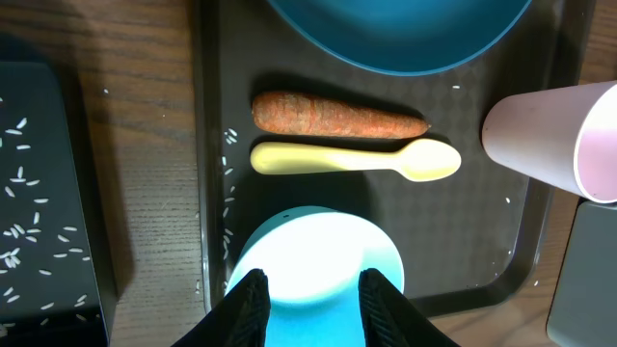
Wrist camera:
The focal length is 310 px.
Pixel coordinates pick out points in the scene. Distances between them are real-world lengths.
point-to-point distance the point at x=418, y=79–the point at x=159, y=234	21.6 centimetres.
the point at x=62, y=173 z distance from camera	18.4 centimetres.
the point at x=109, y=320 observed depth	18.2 centimetres.
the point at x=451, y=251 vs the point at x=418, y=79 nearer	The point at x=418, y=79.
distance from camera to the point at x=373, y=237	20.6 centimetres.
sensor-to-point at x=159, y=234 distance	21.1 centimetres.
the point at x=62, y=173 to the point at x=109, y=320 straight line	9.1 centimetres.
